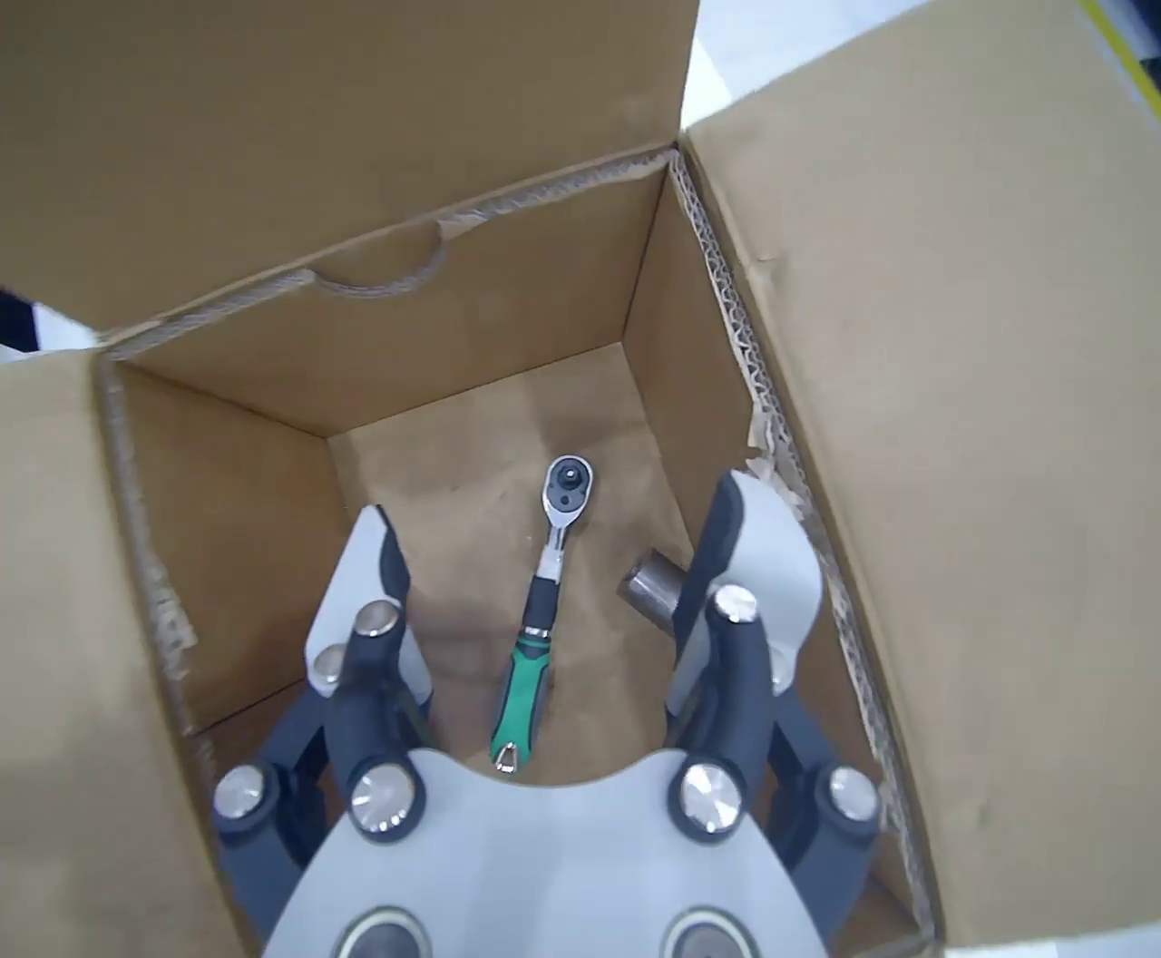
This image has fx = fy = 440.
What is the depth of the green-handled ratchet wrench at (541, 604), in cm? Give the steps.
True size ≈ 19.8 cm
Endpoints: (505, 772), (574, 455)
Size in pixels = √((574 - 505)² + (772 - 455)²) = 324 px
Distance from the camera = focal length · true size / size in pixels = 440 · 19.8 / 324 = 26.9 cm
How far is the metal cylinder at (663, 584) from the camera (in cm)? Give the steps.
True size ≈ 3.6 cm
Endpoints: (642, 614), (677, 565)
Size in pixels = √((677 - 642)² + (614 - 565)²) = 60 px
Distance from the camera = focal length · true size / size in pixels = 440 · 3.6 / 60 = 26.4 cm
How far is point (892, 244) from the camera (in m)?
0.12
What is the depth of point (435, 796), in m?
0.06
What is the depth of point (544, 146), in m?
0.14
